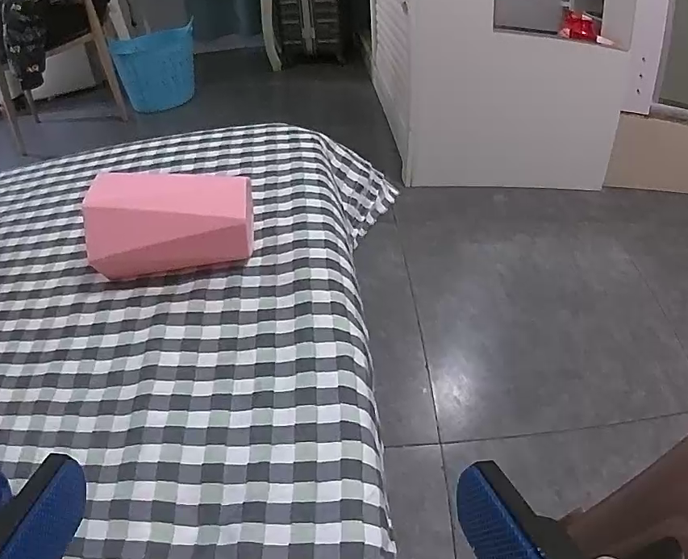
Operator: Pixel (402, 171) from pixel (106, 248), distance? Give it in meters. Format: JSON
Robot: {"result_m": 1.190}
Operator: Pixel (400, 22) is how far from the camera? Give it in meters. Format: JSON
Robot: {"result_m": 1.215}
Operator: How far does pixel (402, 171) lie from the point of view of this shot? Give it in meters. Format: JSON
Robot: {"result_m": 1.381}
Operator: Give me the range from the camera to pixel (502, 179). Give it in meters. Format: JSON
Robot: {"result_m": 1.347}
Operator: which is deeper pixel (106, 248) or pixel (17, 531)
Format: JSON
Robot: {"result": "pixel (106, 248)"}
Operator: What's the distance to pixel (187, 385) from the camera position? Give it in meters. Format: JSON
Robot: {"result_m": 0.236}
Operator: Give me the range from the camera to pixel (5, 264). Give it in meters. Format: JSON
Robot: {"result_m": 0.320}
